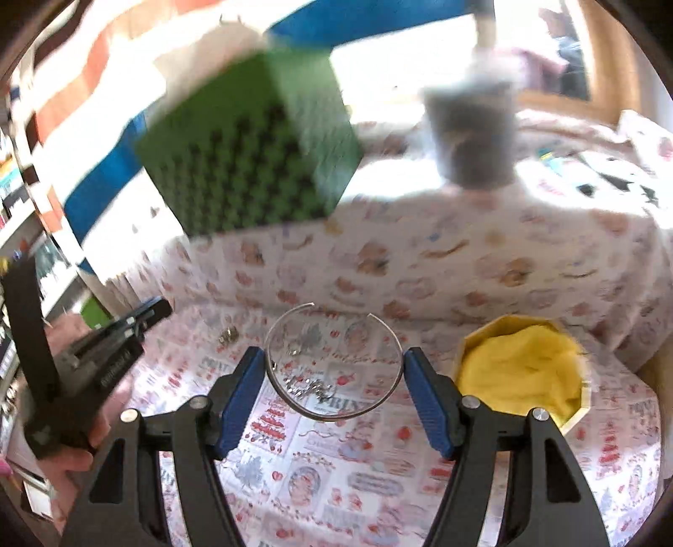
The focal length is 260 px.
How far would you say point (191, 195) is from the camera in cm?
18.3

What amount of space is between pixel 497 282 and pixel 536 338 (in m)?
0.058

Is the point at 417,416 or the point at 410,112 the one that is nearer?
the point at 417,416

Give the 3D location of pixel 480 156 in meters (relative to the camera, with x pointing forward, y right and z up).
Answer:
(0.131, 0.092, 0.081)

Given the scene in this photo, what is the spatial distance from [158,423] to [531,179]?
0.248 meters

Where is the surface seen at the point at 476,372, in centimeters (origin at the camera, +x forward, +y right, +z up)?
(17.4, 11.2, -7.0)

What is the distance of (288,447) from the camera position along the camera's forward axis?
0.564ft

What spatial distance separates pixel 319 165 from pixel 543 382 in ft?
0.719

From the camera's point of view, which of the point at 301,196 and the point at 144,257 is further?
the point at 144,257

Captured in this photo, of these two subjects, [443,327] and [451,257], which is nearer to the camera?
[451,257]

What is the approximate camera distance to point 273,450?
0.565ft

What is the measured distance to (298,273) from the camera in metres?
0.253

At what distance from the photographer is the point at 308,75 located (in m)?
0.125

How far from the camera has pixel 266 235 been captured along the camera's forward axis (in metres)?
0.226

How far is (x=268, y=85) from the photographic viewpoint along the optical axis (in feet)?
0.348

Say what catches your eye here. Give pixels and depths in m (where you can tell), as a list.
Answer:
- yellow-lined box (522, 370): 0.147 m
- open silver bangle (336, 414)

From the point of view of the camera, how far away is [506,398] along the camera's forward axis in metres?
0.141

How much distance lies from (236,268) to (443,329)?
225 millimetres
